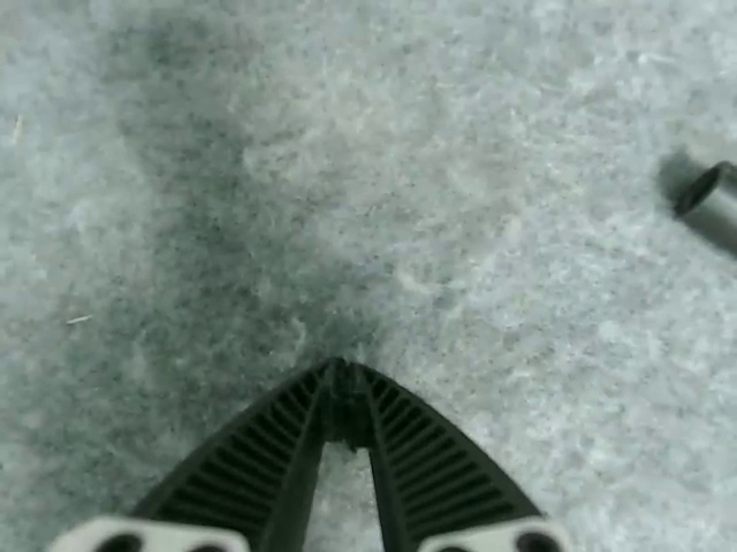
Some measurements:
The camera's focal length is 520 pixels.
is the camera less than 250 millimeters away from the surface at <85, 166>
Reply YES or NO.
YES.
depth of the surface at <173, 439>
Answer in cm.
Its depth is about 13.2 centimeters.
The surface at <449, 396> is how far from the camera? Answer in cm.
Roughly 13.2 centimeters.
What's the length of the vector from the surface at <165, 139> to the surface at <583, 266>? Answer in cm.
Close to 11.9 centimeters.
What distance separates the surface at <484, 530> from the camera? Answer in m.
0.075 meters or so.
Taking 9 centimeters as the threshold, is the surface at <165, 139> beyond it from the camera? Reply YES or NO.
YES.
